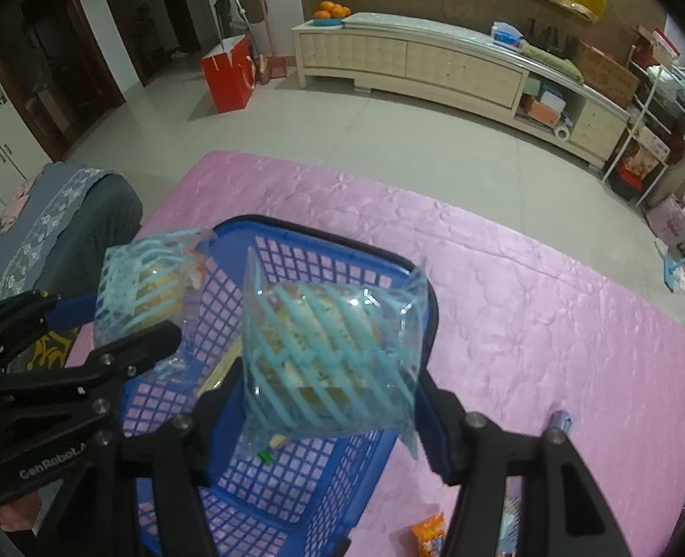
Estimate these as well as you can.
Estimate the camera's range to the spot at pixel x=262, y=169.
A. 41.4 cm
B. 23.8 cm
A.
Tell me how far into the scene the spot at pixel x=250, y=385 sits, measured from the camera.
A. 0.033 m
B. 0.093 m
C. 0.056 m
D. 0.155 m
B.
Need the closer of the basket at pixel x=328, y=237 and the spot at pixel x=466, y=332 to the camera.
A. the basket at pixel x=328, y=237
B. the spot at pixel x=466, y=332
A.
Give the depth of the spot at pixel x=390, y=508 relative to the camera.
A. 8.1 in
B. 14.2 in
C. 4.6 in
A.
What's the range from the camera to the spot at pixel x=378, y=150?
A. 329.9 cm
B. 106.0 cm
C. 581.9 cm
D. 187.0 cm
B.
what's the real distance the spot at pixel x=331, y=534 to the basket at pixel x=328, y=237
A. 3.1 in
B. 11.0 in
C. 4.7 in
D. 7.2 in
D.
